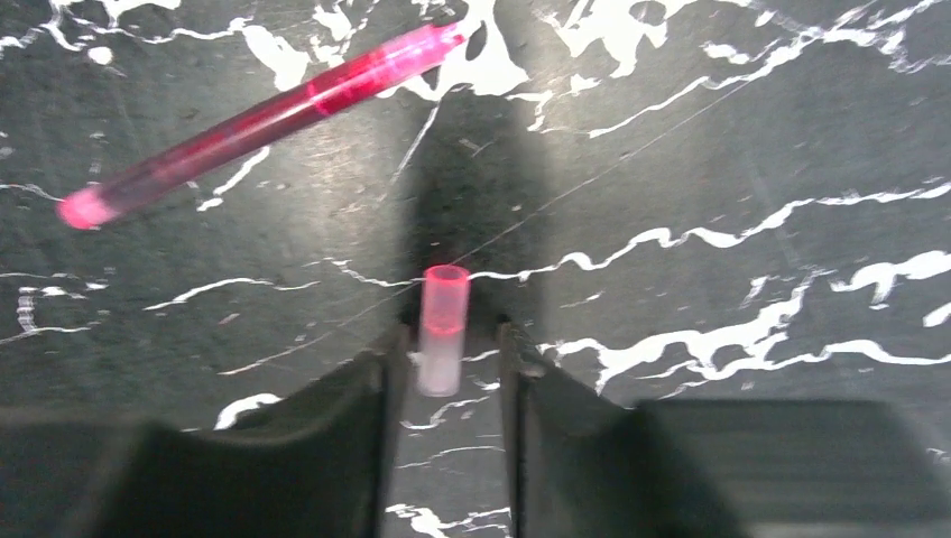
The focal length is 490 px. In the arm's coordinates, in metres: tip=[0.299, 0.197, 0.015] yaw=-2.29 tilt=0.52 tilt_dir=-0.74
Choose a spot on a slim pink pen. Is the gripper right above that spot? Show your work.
Slim pink pen: pixel (414, 53)
Where the gripper would land: (450, 331)
Offset right in the image ≈ -0.007 m
Offset up in the image ≈ 0.078 m
Image right, in the arm's axes = (cos(yaw), sin(yaw)) = (cos(-2.29), sin(-2.29)) = (-0.659, -0.752)
Image up, in the arm's axes = (-sin(yaw), cos(yaw)) = (0.752, -0.659)
Move = offset right × image right + offset up × image up = -0.007 × (-0.659, -0.752) + 0.078 × (0.752, -0.659) = (0.063, -0.046) m
Goal = tip + move = (0.299, 0.197) + (0.063, -0.046) = (0.362, 0.151) m
Distance to move = √(0.063² + (-0.046)²) = 0.078 m
Lined up (within 0.02 m)? 0.078 ≥ 0.02, so no
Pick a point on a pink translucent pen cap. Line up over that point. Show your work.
Pink translucent pen cap: pixel (446, 277)
Where the gripper would land: (450, 331)
Offset right in the image ≈ -0.001 m
Offset up in the image ≈ 0.018 m
Image right, in the arm's axes = (cos(yaw), sin(yaw)) = (cos(-2.29), sin(-2.29)) = (-0.659, -0.752)
Image up, in the arm's axes = (-sin(yaw), cos(yaw)) = (0.752, -0.659)
Move = offset right × image right + offset up × image up = -0.001 × (-0.659, -0.752) + 0.018 × (0.752, -0.659) = (0.014, -0.011) m
Goal = tip + move = (0.299, 0.197) + (0.014, -0.011) = (0.313, 0.186) m
Distance to move = √(0.014² + (-0.011)²) = 0.018 m
Lined up before moving (within 0.02 m)? 0.018 < 0.02, so yes
